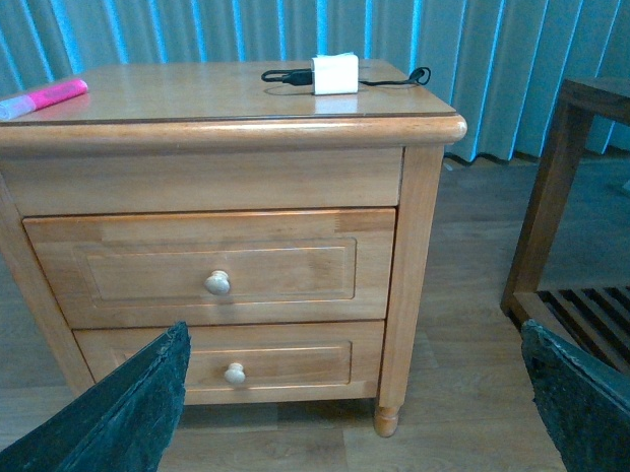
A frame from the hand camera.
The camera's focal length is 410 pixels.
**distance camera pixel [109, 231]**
39.9 cm

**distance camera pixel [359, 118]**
35.3 cm

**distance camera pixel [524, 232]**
77.8 cm

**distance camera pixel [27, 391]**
69.2 cm

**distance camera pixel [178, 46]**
130.7 cm

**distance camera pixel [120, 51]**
130.2 cm

